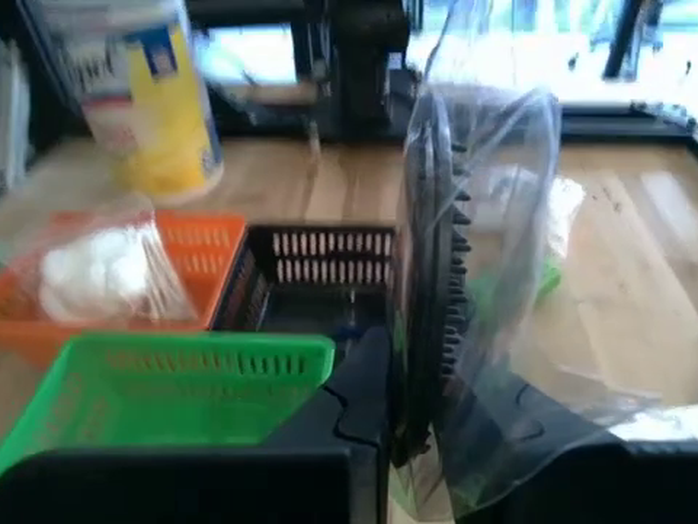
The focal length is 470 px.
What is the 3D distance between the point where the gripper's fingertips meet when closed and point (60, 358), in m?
0.233

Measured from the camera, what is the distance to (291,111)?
22.28 inches

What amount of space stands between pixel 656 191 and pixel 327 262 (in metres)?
0.340

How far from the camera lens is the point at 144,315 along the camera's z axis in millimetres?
323

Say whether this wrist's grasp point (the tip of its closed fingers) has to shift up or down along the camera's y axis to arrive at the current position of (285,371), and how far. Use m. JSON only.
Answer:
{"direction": "down", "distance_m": 0.046}

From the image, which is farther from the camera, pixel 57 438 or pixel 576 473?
pixel 57 438

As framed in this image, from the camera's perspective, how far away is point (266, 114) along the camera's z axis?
21.89 inches

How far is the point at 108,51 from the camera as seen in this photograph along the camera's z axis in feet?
1.186

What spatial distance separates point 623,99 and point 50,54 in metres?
0.666

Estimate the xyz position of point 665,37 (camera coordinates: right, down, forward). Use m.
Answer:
(1.994, -1.418, 2.838)

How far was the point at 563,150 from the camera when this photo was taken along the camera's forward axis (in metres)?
0.514

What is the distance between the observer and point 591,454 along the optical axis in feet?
0.132

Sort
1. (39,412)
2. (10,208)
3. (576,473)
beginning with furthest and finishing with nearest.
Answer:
(10,208) → (39,412) → (576,473)

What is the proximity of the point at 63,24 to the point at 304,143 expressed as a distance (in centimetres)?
25.6

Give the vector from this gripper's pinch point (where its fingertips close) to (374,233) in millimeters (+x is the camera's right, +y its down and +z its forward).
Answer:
(3, -39, 235)

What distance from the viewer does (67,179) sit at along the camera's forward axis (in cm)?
51.0

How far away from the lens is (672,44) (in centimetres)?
283.4

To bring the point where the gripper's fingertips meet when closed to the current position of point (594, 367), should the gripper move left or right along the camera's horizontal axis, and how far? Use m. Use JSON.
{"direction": "right", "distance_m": 0.148}

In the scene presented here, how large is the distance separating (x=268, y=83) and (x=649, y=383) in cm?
56.9

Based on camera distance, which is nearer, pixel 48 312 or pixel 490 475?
pixel 490 475

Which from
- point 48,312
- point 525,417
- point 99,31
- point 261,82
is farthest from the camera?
point 261,82

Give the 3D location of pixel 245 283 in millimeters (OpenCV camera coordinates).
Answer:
(-72, 15, 332)

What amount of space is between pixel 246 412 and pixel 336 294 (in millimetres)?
113

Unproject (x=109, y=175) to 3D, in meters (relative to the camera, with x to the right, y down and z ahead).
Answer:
(-0.256, -0.093, 0.512)

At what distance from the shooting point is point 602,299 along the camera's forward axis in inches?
13.76

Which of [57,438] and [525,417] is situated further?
[57,438]

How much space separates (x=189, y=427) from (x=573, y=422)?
27.1 centimetres
